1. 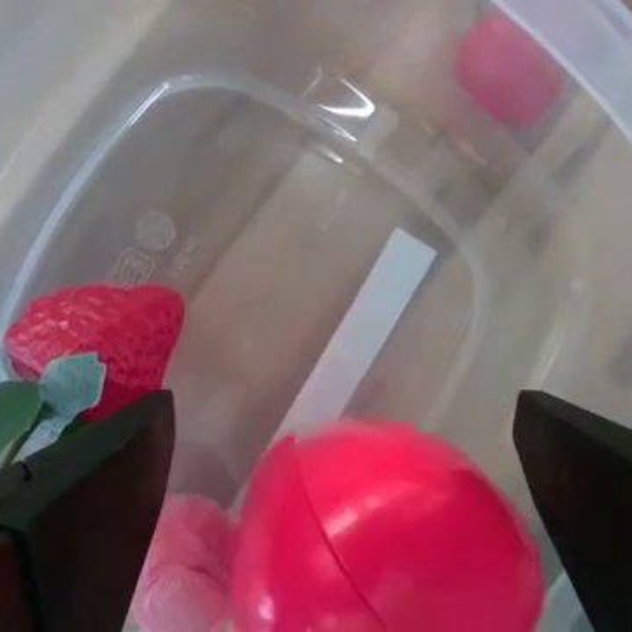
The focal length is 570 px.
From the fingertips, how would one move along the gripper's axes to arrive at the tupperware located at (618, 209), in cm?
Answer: Shift 7.3 cm to the right, 3.2 cm up and 5.6 cm forward.
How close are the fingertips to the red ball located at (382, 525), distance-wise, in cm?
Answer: My estimate: 2.4 cm.
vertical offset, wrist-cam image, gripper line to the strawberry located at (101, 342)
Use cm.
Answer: 1.6 cm up in the tool frame.
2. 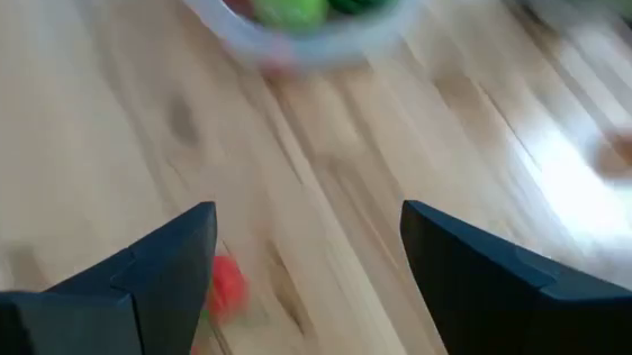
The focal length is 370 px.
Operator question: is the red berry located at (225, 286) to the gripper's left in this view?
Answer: yes
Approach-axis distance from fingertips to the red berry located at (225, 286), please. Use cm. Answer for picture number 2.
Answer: Something like 6.4 cm.
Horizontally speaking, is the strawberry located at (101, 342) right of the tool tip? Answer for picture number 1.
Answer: no
